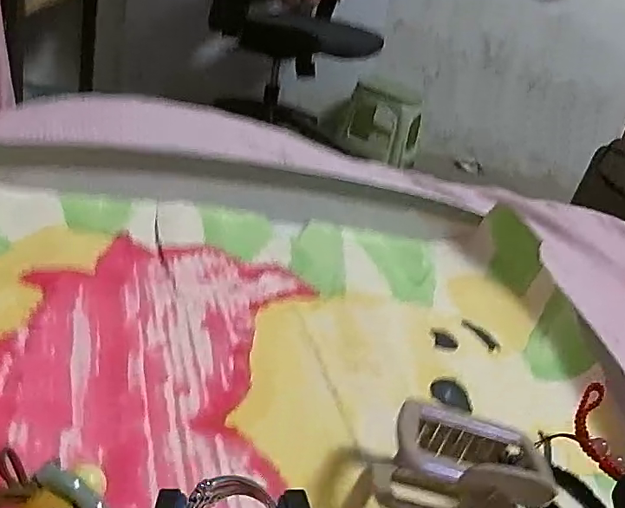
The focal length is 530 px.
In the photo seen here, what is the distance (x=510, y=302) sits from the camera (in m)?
0.314

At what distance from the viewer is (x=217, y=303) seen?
0.227m

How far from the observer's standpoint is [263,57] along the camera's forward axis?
6.428ft

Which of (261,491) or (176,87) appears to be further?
(176,87)

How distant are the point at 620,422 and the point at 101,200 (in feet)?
0.972

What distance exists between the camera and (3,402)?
0.150 m

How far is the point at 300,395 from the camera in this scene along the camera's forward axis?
0.199 meters

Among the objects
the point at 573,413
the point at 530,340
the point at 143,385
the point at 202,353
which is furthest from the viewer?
the point at 530,340

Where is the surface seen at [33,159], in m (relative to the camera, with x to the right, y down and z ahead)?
(-0.139, -0.055, 0.244)

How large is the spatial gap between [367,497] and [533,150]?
255.2 cm

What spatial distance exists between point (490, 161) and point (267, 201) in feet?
7.588

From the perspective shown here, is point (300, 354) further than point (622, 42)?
No

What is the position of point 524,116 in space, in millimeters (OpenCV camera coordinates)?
(990, -672, 2303)

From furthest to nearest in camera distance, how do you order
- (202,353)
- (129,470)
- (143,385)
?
(202,353)
(143,385)
(129,470)

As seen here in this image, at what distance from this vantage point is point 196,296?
226 millimetres

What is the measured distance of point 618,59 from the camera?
7.202 ft

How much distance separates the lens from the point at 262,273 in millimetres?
259

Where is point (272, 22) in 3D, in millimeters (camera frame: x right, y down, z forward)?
(-92, -681, 1457)

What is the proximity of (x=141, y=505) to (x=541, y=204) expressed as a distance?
0.566 meters

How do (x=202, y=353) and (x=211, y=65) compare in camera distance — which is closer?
(x=202, y=353)

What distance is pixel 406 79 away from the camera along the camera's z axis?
6.967ft

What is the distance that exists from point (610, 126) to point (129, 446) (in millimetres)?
2857

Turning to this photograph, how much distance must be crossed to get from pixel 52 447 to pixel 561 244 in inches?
18.97
